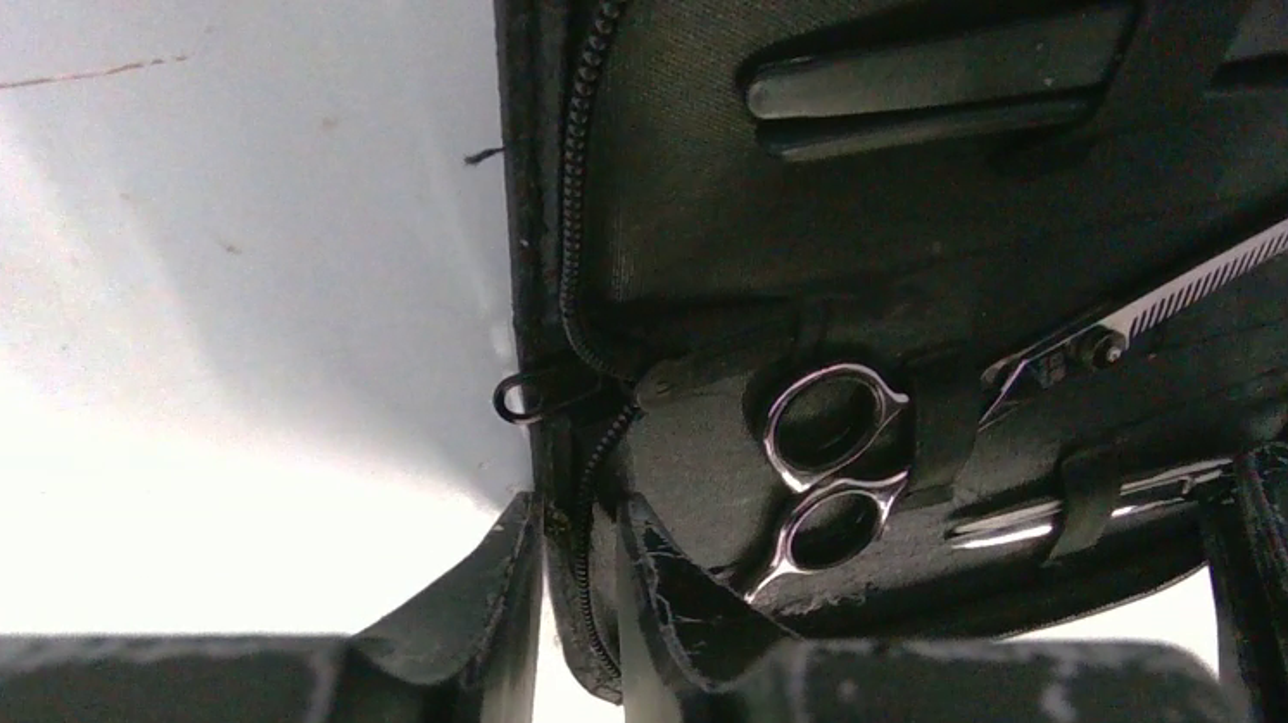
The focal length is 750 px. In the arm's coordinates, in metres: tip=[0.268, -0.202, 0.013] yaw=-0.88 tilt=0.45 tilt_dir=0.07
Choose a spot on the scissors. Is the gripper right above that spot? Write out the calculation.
Scissors: pixel (1086, 345)
Spot straight below the gripper: (580, 505)
Gap right in the image: about 0.114 m
Gap up in the image: about 0.024 m
Image right, in the arm's axes = (cos(yaw), sin(yaw)) = (cos(-0.88), sin(-0.88)) = (0.637, -0.771)
Image up, in the arm's axes = (-sin(yaw), cos(yaw)) = (0.771, 0.637)
Move = gap right * image right + gap up * image up = 0.114 * (0.637, -0.771) + 0.024 * (0.771, 0.637) = (0.091, -0.073) m
Goal = tip + move = (0.268, -0.202) + (0.091, -0.073) = (0.359, -0.275) m
Distance to move = sqrt(0.091^2 + (-0.073)^2) = 0.117 m
Lined up (within 0.02 m)? 0.117 >= 0.02, so no
